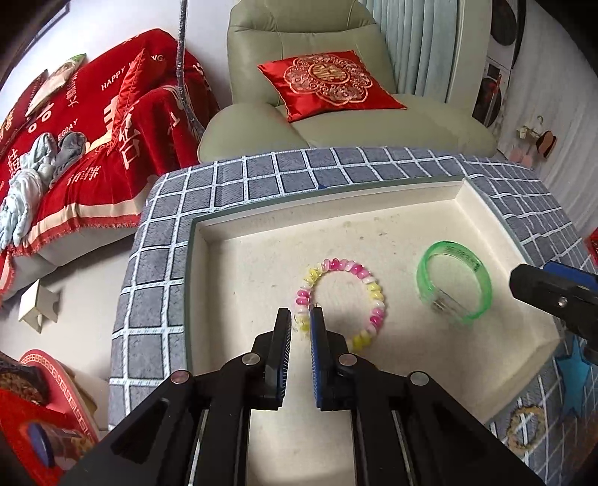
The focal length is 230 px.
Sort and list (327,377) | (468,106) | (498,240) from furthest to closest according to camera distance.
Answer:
(468,106), (498,240), (327,377)

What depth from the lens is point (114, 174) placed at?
1.744ft

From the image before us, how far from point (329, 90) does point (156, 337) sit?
0.76 m

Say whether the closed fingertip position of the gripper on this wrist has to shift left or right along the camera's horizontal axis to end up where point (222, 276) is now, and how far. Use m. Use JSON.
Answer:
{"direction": "left", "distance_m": 0.064}

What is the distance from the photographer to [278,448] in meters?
0.10

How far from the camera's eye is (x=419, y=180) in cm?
20.3

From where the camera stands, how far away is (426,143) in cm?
50.3

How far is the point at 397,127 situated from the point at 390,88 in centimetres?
58.9

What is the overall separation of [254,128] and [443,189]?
0.45 meters

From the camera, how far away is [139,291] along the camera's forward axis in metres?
0.17

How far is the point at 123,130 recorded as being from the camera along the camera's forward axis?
0.44 meters

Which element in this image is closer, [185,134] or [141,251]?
[141,251]

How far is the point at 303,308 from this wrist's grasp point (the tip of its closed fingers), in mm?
29

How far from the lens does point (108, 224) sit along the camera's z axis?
0.62 m

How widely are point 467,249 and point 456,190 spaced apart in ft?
0.29

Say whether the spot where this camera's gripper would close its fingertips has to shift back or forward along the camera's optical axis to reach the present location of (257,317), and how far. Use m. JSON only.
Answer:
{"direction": "forward", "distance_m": 0.027}

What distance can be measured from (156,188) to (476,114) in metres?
1.84

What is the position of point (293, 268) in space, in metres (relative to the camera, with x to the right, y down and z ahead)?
(-0.006, 0.010, 0.180)

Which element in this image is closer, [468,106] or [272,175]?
[272,175]

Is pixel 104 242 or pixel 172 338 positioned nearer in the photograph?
pixel 172 338

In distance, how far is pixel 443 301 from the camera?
0.507 ft

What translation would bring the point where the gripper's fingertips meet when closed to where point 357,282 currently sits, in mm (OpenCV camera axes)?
(42, -15, 41)

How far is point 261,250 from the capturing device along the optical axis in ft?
0.63

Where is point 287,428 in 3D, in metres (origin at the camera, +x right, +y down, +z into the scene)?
(-0.009, 0.107, 0.114)

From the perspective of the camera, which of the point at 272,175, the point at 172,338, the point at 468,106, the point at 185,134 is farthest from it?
the point at 468,106

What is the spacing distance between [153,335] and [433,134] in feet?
2.49

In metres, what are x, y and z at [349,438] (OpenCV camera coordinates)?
(0.029, 0.113, 0.108)
